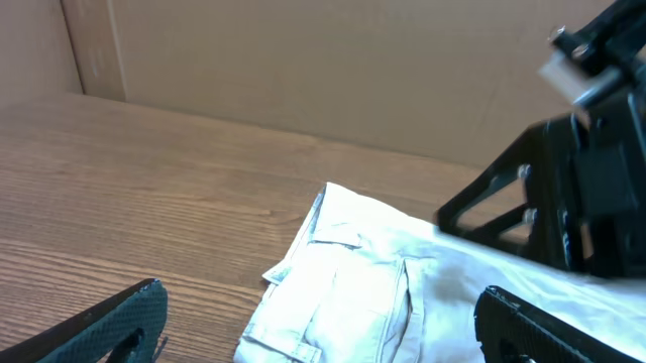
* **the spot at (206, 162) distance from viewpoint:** 48 cm.
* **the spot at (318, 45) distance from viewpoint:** 55 cm.
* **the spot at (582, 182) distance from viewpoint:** 14 cm.
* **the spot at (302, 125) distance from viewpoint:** 62 cm.
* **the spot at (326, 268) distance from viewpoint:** 32 cm.
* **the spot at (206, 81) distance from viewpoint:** 60 cm.
